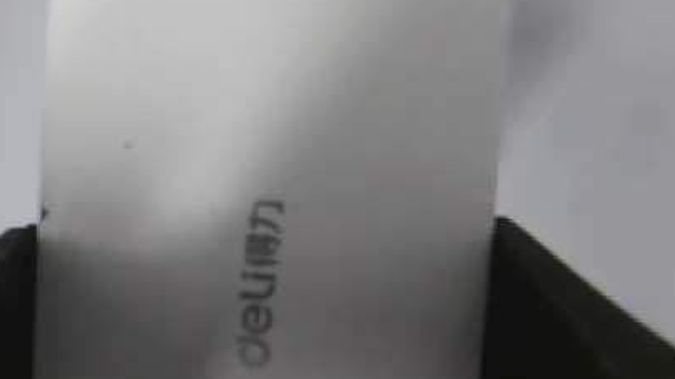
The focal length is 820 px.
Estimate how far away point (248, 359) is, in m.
0.106
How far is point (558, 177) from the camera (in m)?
0.259
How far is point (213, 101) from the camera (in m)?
0.105
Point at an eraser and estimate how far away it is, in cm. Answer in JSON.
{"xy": [276, 119], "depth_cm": 10.4}
